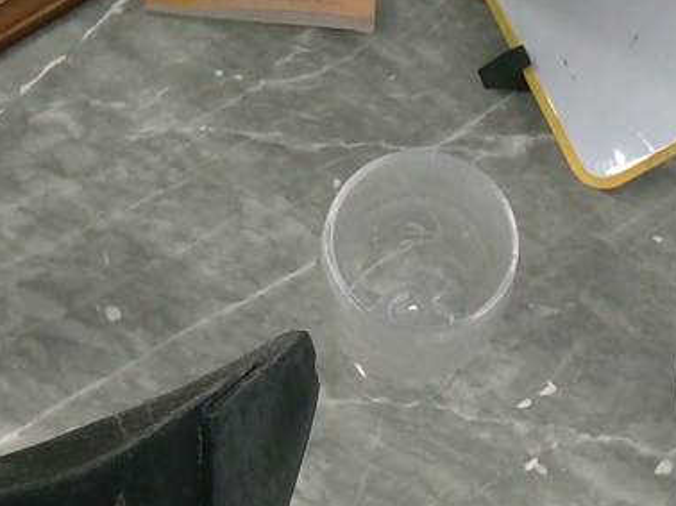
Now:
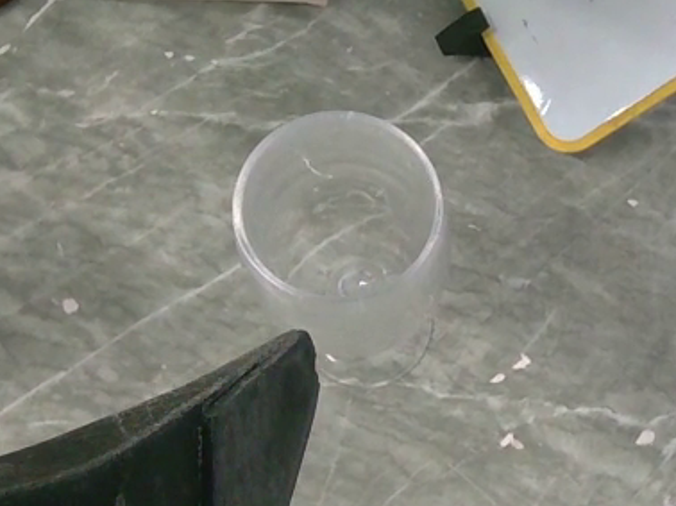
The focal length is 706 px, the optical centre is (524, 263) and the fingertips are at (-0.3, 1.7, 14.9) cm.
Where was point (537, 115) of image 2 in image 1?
[573, 151]
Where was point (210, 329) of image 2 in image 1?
[248, 343]
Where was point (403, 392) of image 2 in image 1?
[433, 413]
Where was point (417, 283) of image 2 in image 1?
[491, 314]
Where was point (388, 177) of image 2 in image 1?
[462, 213]
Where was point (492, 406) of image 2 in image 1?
[518, 431]
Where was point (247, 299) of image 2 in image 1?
[287, 315]
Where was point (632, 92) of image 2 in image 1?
[666, 134]
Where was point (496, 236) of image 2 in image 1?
[527, 265]
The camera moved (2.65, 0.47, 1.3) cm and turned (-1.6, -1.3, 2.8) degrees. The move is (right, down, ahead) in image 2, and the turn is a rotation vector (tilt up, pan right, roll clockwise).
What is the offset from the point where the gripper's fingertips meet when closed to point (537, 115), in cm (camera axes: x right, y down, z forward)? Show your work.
In image 1: (573, 151)
Lens distortion: small
With the camera's turn undone = (573, 151) rotated by (1.6, 1.3, -2.8) degrees = (583, 128)
Disparity in x = 583 - 537 = 46 px
Pixels from centre = 583 - 524 = 59 px
Depth = (focal length × move right - pixels from centre × move ahead) / disparity = (706 × 2.65 - 59 × 1.3) / 46 = (1870.9 - 76.7) / 46 = 1794.2 / 46 = 39.0 cm
Right of the camera = (x - centre x) × depth / focal length = (537 - 524) × 39.0 / 706 = 0.7 cm
Down from the camera = (y - centre y) × depth / focal length = (115 - 263) × 39.0 / 706 = -8.2 cm
From the fingertips = (right, down, depth) - fingertips = (0.7, -8.2, 39.0) - (-0.3, 1.7, 14.9) = (1.0, -9.9, 24.1) cm
Between the fingers? no
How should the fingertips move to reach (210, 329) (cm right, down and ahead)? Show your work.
In image 1: (248, 343)
Lens distortion: small
With the camera's turn undone = (248, 343) rotated by (1.6, 1.3, -2.8) degrees = (271, 335)
Disparity in x = 271 - 210 = 61 px
Pixels from centre = 271 - 524 = -253 px
Depth = (focal length × move right - pixels from centre × move ahead) / disparity = (706 × 2.65 - (-253) × 1.3) / 61 = (1870.9 - (-328.9)) / 61 = 2199.8 / 61 = 36.1 cm
Right of the camera = (x - centre x) × depth / focal length = (210 - 524) × 36.1 / 706 = -16.1 cm
Down from the camera = (y - centre y) × depth / focal length = (329 - 263) × 36.1 / 706 = 3.4 cm
From the fingertips = (right, down, depth) - fingertips = (-16.1, 3.4, 36.1) - (-0.3, 1.7, 14.9) = (-15.8, 1.7, 21.2) cm
Between the fingers? no
